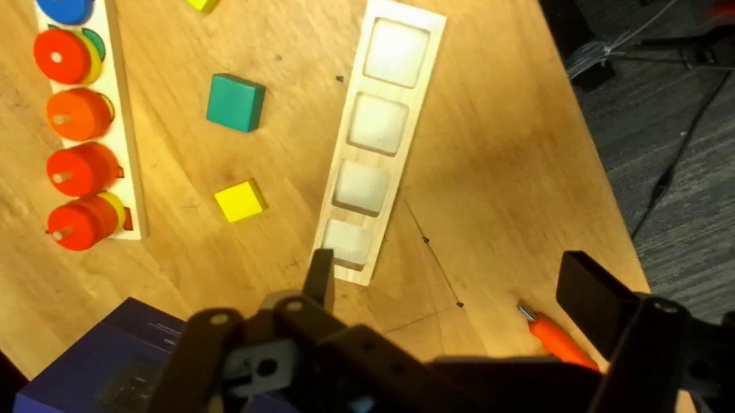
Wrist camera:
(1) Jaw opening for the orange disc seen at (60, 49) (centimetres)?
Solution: Around 3.7 cm across.
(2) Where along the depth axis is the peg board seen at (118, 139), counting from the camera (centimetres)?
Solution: The camera is 32.9 cm from the peg board seen at (118, 139).
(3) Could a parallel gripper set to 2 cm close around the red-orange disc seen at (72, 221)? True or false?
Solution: False.
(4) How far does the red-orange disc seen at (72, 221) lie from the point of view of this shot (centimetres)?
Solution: The depth is 31.1 cm.
